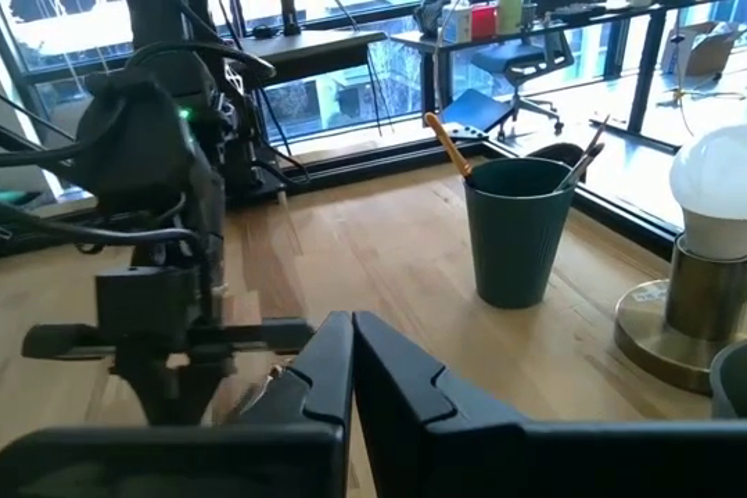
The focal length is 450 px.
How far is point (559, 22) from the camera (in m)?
2.12
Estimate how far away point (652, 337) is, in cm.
30.0
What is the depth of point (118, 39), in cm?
314.2
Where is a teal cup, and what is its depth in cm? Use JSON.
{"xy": [517, 212], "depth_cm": 31.7}
